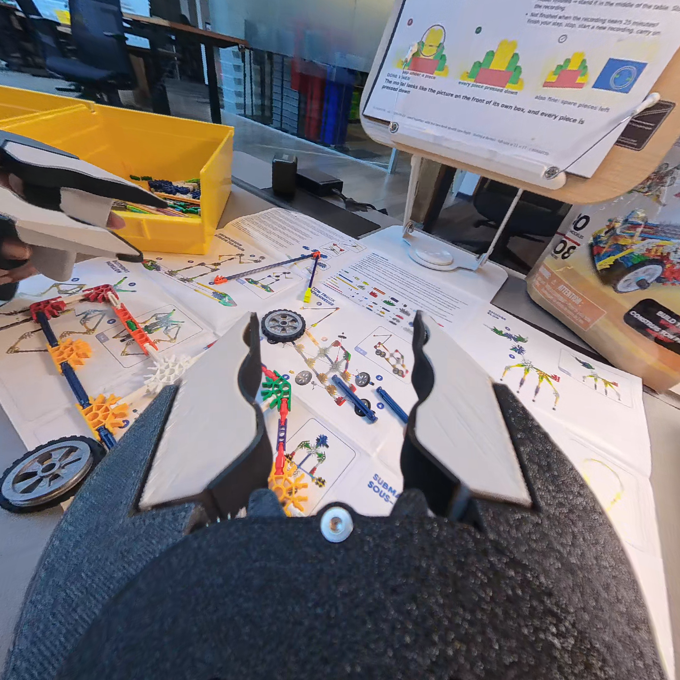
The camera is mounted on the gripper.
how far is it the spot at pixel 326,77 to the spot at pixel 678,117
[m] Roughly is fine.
about 5.10m
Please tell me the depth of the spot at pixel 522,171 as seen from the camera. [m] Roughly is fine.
about 0.31m
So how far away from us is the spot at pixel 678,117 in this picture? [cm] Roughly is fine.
about 26cm
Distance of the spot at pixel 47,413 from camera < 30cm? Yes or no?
yes
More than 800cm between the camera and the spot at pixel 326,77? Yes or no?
no
